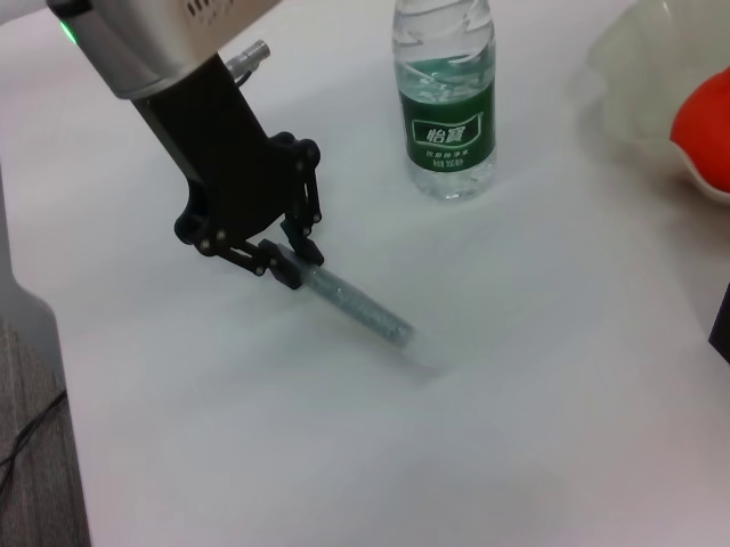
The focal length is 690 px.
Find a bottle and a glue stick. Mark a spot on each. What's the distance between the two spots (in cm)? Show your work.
Bottle: pixel (447, 96), depth ~ 40.3 cm
Glue stick: pixel (363, 309), depth ~ 39.1 cm
Difference across the image ~ 13.3 cm
Depth difference = 40.3 - 39.1 = 1.2 cm
Straight-line distance = sqrt(difference across the image**2 + depth difference**2) = sqrt(13.3**2 + 1.2**2) = 13.4 cm
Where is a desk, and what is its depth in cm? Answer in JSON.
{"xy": [513, 433], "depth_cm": 35.3}
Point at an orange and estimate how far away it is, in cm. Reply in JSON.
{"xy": [706, 130], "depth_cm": 40.5}
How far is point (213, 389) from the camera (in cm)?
39.7
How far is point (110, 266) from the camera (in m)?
0.473
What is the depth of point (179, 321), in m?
0.433
